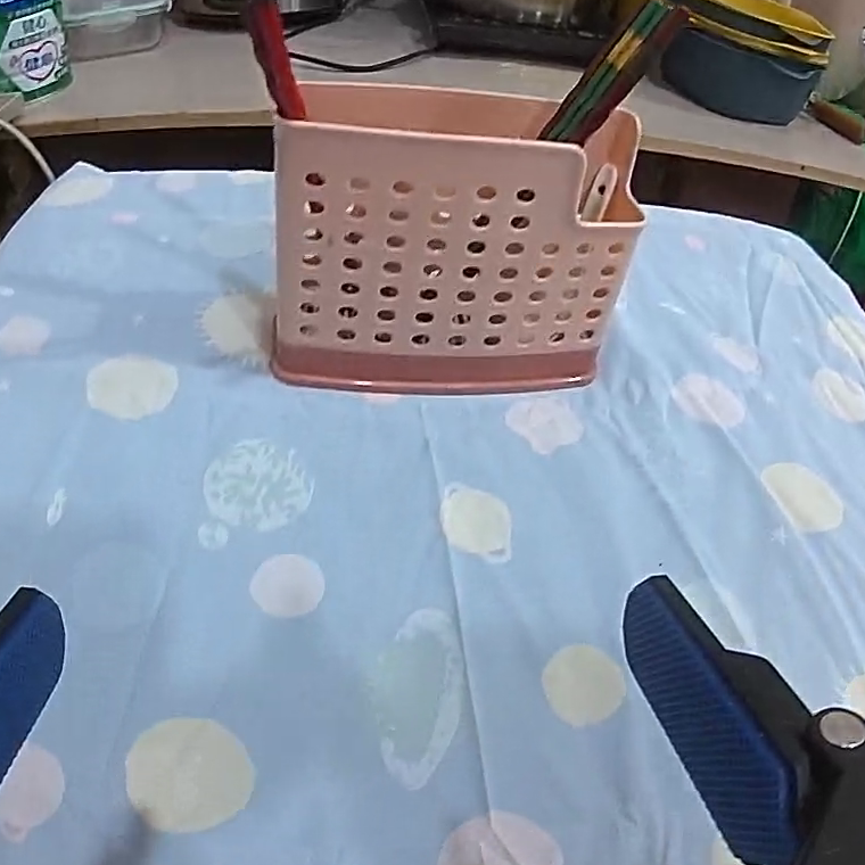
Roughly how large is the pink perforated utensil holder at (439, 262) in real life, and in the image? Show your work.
Physical span ≈ 15.8 cm
Edge pixels: (453, 392), (462, 91)
Apparent span = sqrt((462 - 453)^2 + (392 - 91)^2) = 301 px
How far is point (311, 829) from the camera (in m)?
0.206
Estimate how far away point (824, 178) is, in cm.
63.1
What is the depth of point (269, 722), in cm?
23.6
